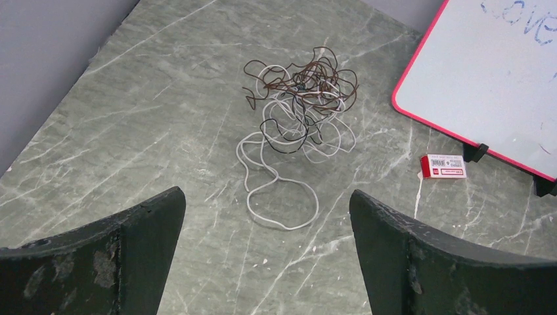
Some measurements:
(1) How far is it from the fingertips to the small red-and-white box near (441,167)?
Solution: 0.393 m
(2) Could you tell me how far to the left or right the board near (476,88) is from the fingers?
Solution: right 0.309 m
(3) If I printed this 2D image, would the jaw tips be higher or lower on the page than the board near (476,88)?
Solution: lower
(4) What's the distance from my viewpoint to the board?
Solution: 0.432 m
